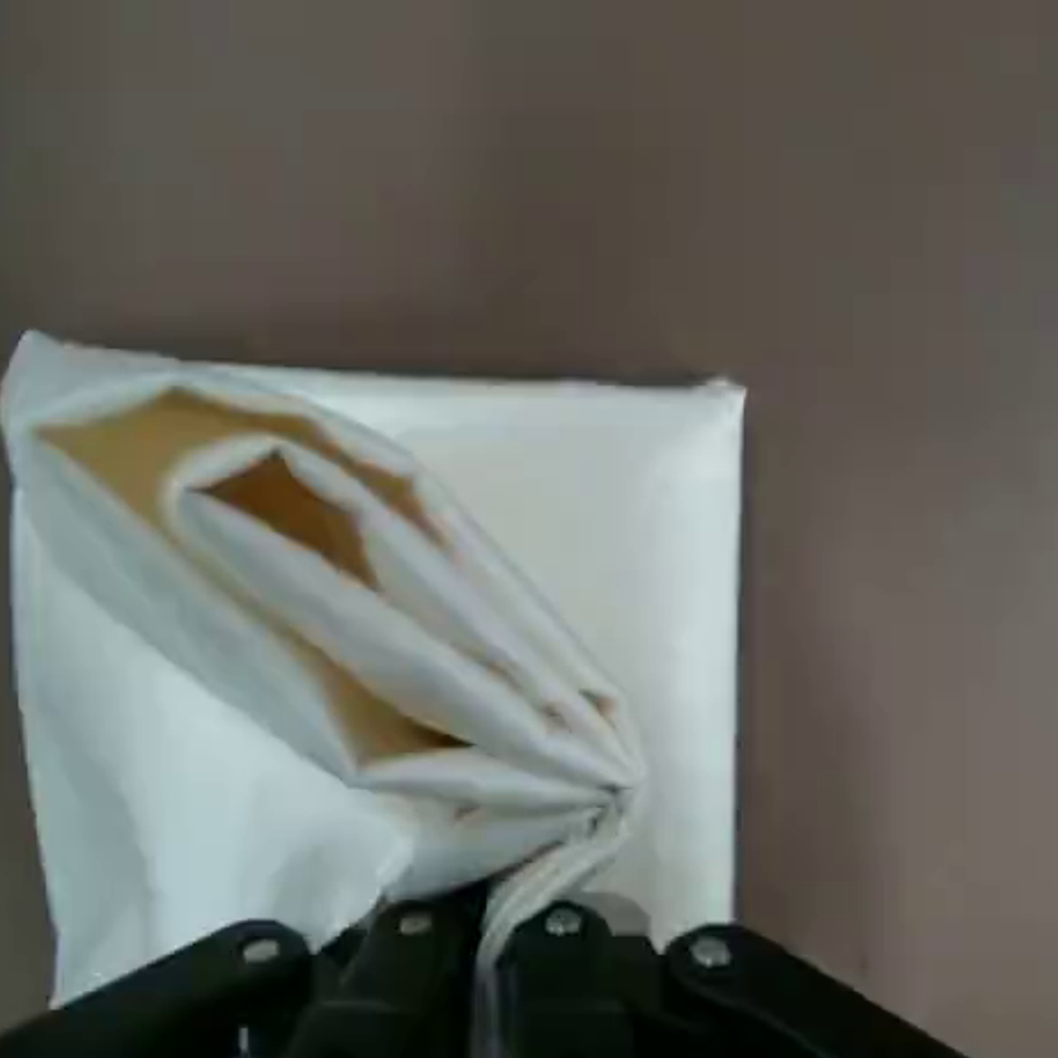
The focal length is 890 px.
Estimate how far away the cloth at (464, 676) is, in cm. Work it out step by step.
Real size ≈ 14.9 cm
Opposite edges: (18, 667), (734, 682)
Apparent size = √((734 - 18)² + (682 - 667)²) = 716 px
Depth = focal length × real size / apparent size = 890 × 14.9 / 716 = 18.5 cm
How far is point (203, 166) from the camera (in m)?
0.197
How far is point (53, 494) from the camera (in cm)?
16.5
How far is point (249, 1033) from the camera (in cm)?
8.2
